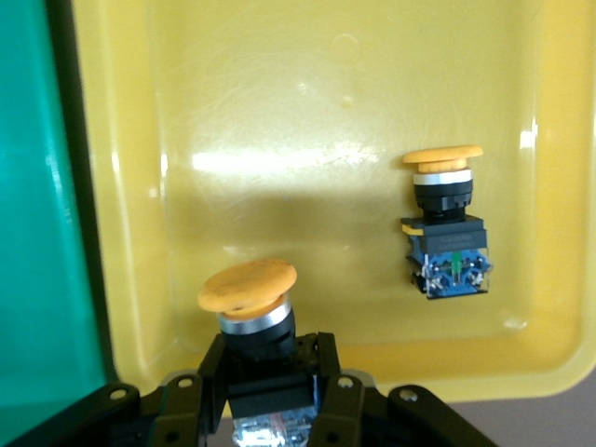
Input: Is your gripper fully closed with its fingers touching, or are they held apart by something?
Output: Held apart, around an object
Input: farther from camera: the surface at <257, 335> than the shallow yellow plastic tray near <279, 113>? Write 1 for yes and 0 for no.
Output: 0
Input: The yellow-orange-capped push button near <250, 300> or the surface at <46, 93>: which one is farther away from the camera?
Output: the surface at <46, 93>
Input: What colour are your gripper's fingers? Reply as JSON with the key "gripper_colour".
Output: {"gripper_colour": "black"}
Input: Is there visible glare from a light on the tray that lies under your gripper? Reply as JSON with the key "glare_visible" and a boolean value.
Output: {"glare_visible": true}
